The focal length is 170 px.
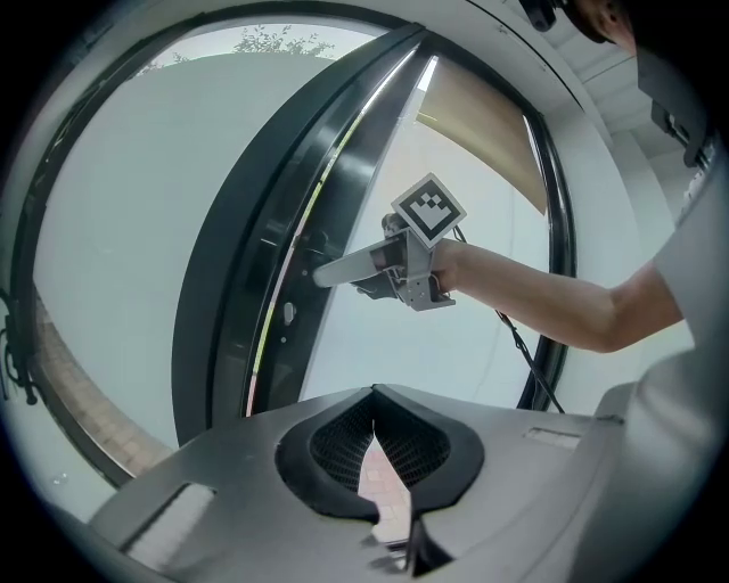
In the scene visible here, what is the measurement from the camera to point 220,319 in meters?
0.167

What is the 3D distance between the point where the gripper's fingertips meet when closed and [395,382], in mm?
232

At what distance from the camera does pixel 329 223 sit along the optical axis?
27.7 centimetres

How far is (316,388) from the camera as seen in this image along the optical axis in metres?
0.274

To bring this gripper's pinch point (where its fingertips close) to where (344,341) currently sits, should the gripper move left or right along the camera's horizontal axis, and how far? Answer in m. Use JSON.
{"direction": "left", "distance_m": 0.047}

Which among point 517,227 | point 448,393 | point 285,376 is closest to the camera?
point 285,376

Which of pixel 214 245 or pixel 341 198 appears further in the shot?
pixel 341 198

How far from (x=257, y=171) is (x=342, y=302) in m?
0.229

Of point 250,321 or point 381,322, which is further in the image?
point 381,322

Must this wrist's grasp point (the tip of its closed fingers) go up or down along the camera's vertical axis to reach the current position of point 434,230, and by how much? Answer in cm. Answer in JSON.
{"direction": "up", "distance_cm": 12.1}

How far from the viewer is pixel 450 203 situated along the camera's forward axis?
0.171 m

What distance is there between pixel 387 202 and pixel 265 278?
258mm

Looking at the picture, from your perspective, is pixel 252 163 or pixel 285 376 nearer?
pixel 252 163

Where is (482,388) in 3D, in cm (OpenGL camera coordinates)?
(28.7, -24.3, -34.8)

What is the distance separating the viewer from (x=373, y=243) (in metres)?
0.302

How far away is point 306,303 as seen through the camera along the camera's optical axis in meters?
0.265

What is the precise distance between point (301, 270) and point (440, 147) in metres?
0.453

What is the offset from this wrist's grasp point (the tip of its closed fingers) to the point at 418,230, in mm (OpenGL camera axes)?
(48, 121, -68)

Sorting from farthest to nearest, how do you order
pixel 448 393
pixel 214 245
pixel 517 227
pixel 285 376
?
pixel 517 227
pixel 448 393
pixel 285 376
pixel 214 245

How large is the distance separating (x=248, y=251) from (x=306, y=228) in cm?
11.3

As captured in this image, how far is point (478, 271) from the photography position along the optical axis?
0.186 metres

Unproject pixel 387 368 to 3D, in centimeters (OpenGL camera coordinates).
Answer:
(3.8, -14.2, -30.1)

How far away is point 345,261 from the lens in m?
0.195

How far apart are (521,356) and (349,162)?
65.9cm

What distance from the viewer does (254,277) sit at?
0.182m

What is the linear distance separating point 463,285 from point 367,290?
0.130 meters

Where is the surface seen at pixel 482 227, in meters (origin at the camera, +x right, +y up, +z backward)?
(0.279, 0.158, -0.357)
